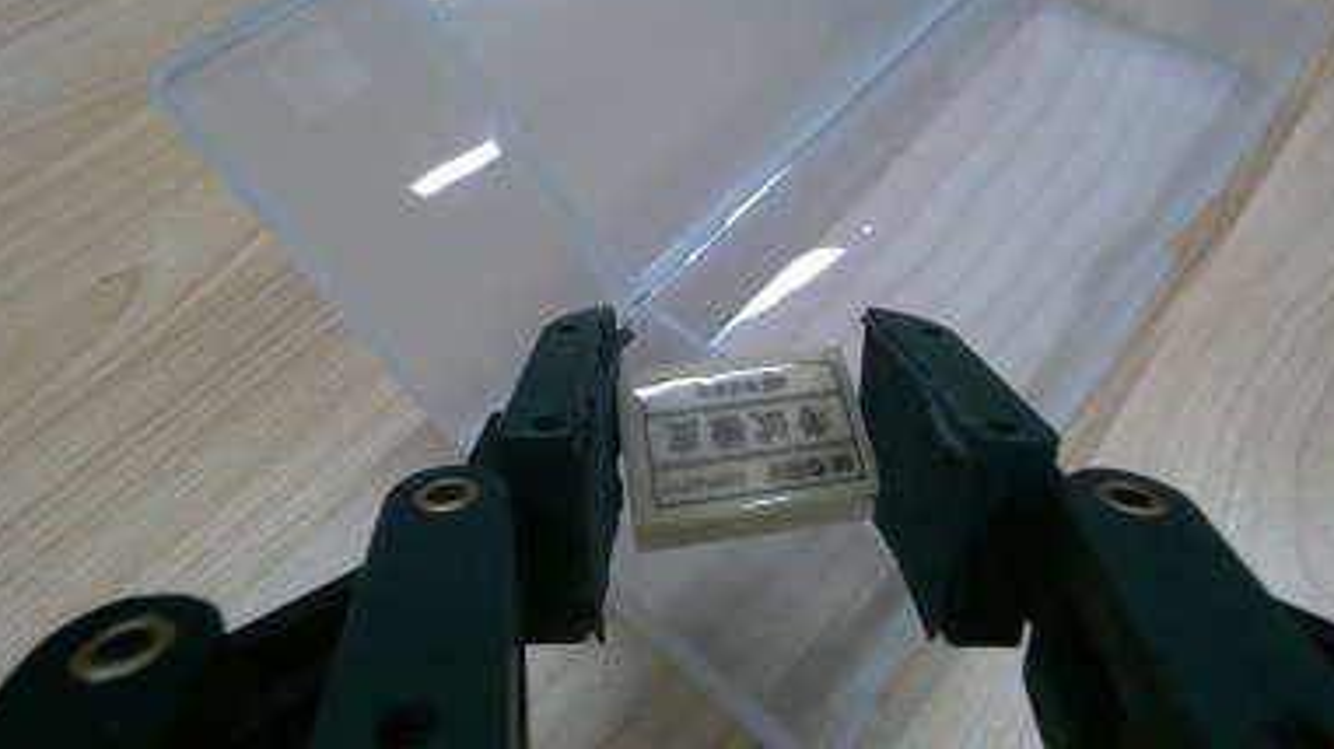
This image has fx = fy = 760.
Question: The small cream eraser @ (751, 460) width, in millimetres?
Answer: 29 mm

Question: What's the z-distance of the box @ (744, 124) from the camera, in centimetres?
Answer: 15.7 cm

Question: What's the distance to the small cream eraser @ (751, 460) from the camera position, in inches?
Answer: 3.6 in

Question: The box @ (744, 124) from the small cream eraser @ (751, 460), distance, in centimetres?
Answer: 8.9 cm

